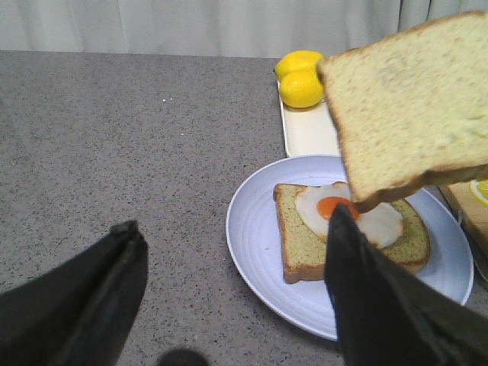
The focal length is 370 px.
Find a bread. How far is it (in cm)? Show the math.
Location: (407, 93)
Opposite edges: (399, 32), (441, 184)
Span in the image = √((441 − 399)² + (184 − 32)²) = 158 px
Physical span ≈ 9.5 cm
Distance = focal length × physical span ÷ span in the image = 370 × 9.5 ÷ 158 = 22.2 cm
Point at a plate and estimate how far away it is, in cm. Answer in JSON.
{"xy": [302, 303], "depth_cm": 32.3}
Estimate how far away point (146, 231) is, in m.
0.384
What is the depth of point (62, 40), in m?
0.725
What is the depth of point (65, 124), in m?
0.538
